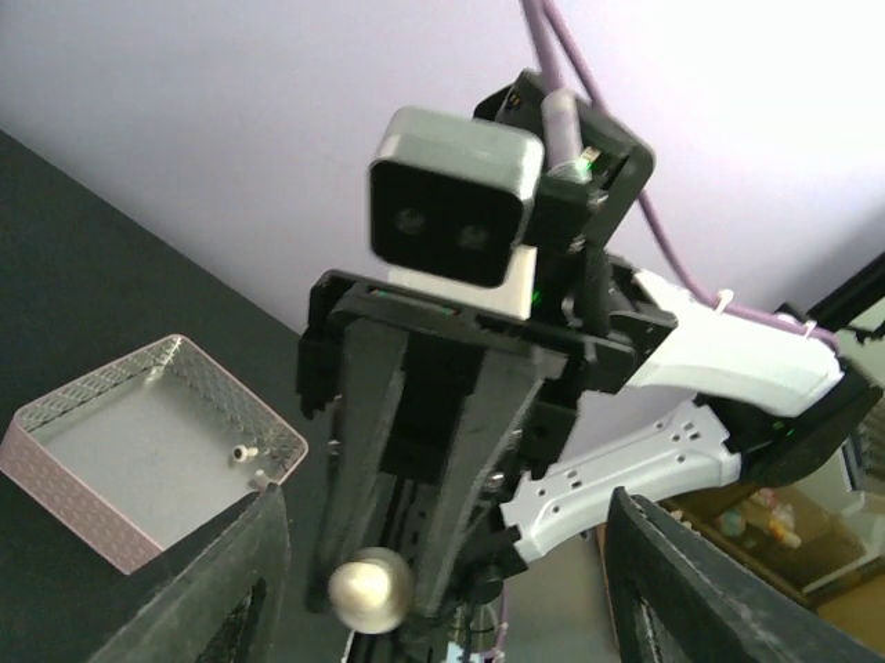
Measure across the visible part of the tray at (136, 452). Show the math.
Actual size ≈ 18.1 cm
Edges: (47, 507), (245, 388)
Size in the image = √((245 − 47)² + (507 − 388)²) = 231 px
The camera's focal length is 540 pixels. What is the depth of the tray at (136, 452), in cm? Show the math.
Depth = focal length × actual size ÷ size in the image = 540 × 18.1 ÷ 231 = 42.3 cm
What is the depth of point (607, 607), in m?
0.72
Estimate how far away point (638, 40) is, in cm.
54.2
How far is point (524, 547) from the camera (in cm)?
44.5
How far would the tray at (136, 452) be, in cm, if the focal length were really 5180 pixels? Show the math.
Depth = focal length × actual size ÷ size in the image = 5180 × 18.1 ÷ 231 = 405.9 cm
